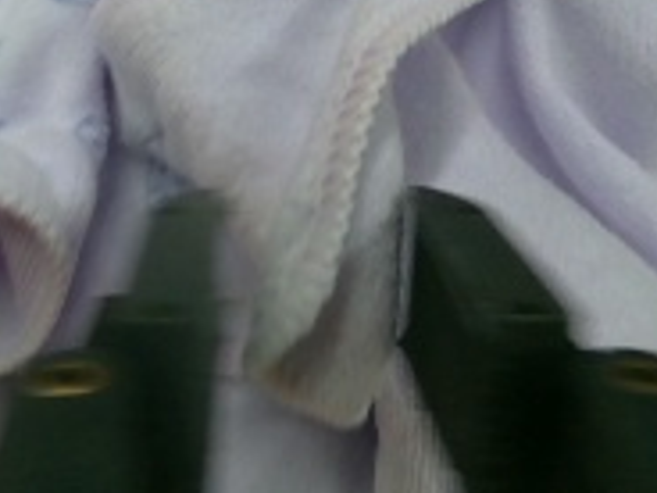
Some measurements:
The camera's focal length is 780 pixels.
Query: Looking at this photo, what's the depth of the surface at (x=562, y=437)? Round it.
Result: 8 centimeters
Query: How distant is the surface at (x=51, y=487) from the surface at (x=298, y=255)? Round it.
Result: 5 centimeters
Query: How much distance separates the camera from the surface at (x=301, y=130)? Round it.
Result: 11 centimeters
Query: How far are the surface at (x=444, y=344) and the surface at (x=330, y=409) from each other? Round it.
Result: 3 centimeters
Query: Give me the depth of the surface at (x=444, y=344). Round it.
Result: 9 centimeters
